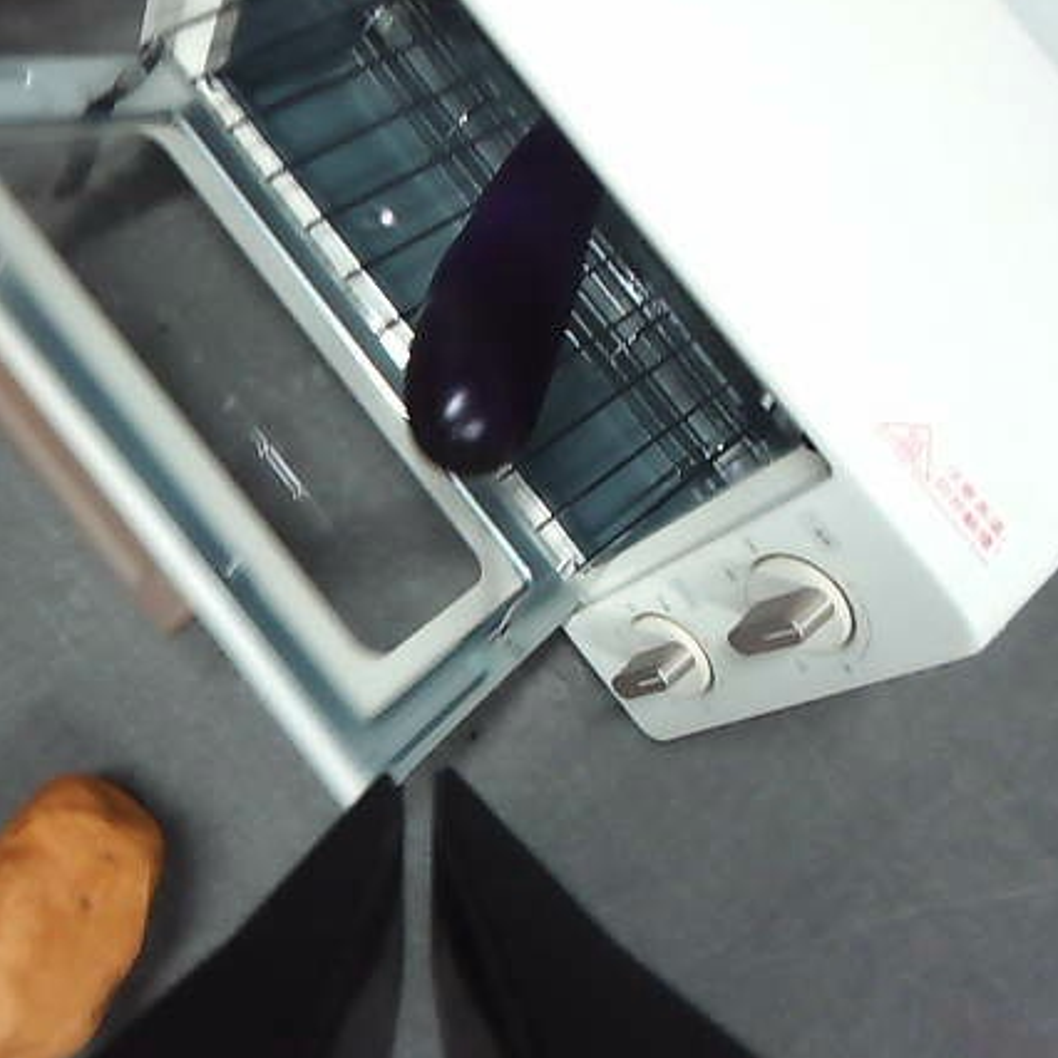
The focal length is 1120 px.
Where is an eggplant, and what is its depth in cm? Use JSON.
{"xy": [497, 306], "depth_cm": 38.3}
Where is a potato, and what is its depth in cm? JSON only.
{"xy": [50, 922], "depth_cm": 34.5}
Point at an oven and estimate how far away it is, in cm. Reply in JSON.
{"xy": [791, 170], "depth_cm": 33.7}
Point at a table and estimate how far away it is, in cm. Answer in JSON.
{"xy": [890, 942], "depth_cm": 50.6}
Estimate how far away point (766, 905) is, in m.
0.490
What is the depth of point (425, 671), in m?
0.384
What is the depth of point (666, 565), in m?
0.395
